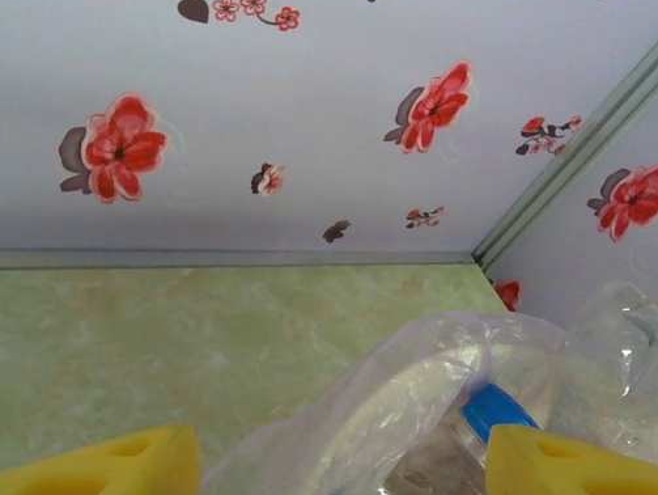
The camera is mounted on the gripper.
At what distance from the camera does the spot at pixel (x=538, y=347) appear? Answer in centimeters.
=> 19.7 cm.
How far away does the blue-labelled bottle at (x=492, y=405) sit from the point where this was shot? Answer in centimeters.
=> 19.1 cm.
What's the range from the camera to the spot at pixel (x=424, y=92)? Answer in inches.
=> 21.8 in.
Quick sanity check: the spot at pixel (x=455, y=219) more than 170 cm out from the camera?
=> Nope.
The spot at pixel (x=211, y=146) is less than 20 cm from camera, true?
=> Nope.
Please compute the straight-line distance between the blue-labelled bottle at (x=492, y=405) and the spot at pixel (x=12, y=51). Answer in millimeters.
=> 396 mm.
